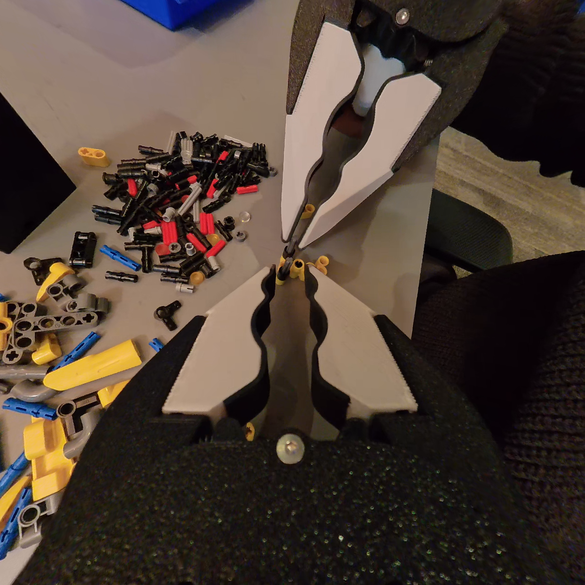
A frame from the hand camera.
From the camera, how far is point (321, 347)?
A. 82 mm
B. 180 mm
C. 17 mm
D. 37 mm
A
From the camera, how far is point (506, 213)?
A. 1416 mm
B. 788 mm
A
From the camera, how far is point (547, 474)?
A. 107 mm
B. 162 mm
A
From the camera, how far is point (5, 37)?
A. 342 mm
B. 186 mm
B
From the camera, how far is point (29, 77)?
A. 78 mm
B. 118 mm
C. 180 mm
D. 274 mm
C
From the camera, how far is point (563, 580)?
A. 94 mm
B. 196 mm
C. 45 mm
A
